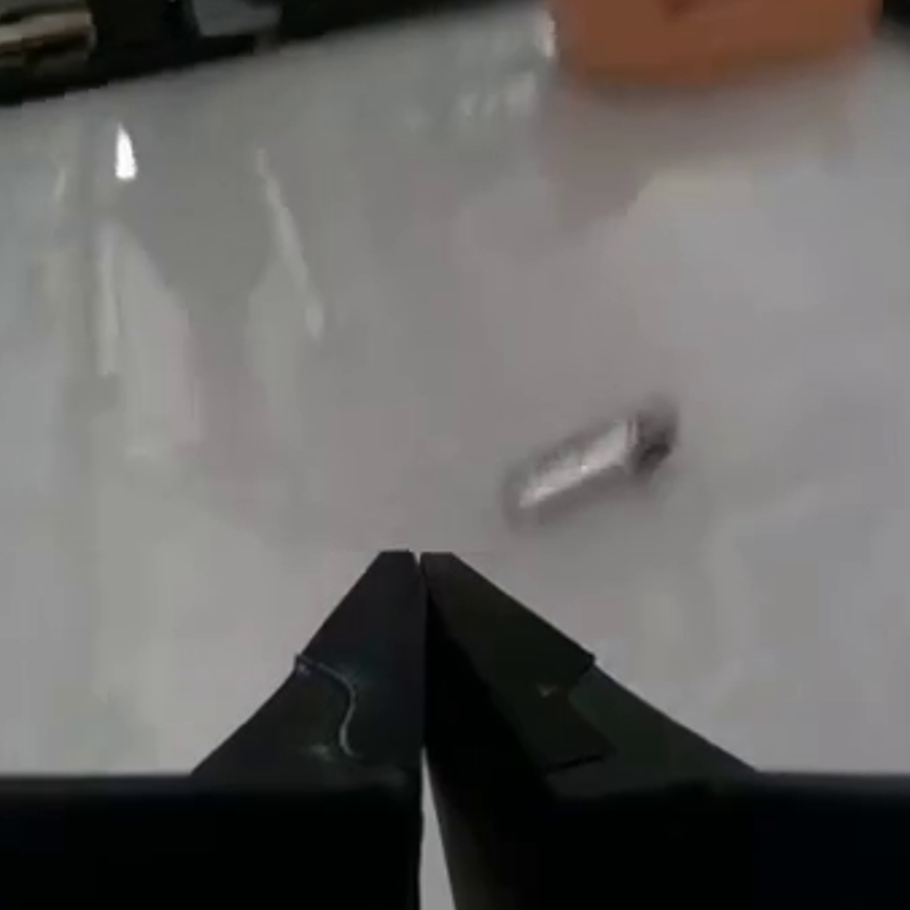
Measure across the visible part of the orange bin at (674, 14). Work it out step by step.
Physical size ≈ 14.8 cm
Edges: (553, 16), (876, 16)
Size in pixels = 876 - 553 = 323 px
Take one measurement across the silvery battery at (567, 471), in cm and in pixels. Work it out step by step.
Physical size ≈ 5.1 cm
Edges: (503, 497), (676, 428)
Size in pixels = √((676 - 503)² + (497 - 428)²) = 186 px
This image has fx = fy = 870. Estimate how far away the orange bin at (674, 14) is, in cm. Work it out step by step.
Depth = focal length × physical size / size in pixels = 870 × 14.8 / 323 = 39.9 cm
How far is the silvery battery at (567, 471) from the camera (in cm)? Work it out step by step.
Depth = focal length × physical size / size in pixels = 870 × 5.1 / 186 = 23.9 cm
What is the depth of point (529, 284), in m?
0.310
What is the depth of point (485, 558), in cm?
22.4
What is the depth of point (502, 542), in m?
0.227
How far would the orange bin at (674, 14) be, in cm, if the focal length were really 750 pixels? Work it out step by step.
Depth = focal length × physical size / size in pixels = 750 × 14.8 / 323 = 34.4 cm
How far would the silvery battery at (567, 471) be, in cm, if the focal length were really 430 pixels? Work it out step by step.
Depth = focal length × physical size / size in pixels = 430 × 5.1 / 186 = 11.8 cm
